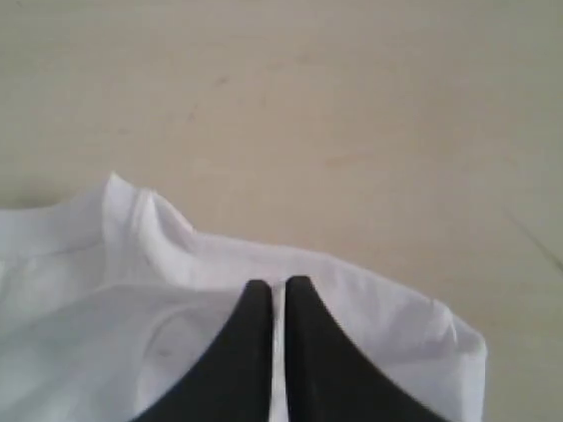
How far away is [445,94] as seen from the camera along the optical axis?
25.0 centimetres

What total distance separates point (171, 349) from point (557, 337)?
158 mm

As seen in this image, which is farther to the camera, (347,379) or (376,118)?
(376,118)

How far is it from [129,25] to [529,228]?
0.261 meters

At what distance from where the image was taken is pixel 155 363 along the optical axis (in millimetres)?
214

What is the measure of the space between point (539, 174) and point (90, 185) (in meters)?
0.229

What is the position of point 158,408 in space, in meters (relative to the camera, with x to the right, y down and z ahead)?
(-0.017, 0.027, 0.069)

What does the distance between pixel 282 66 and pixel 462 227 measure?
0.431 ft

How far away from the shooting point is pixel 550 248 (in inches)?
8.50

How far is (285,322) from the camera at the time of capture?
0.326 feet

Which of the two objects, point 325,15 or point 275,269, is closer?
point 275,269

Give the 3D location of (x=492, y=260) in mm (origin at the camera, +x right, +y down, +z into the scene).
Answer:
(92, 22, 219)

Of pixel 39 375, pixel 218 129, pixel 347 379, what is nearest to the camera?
pixel 347 379

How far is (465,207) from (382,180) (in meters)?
0.039

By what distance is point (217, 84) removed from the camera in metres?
0.281

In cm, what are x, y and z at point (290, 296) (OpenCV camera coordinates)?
(0.2, 1.8, 10.6)

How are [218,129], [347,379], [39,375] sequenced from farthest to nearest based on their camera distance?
[218,129]
[39,375]
[347,379]

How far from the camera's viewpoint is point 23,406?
0.721 feet

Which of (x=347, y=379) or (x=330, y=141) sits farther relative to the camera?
(x=330, y=141)

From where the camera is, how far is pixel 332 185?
0.804 ft

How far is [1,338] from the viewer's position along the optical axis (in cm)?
24.9

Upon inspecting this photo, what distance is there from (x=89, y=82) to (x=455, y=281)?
0.240 metres

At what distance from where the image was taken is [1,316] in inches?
10.05
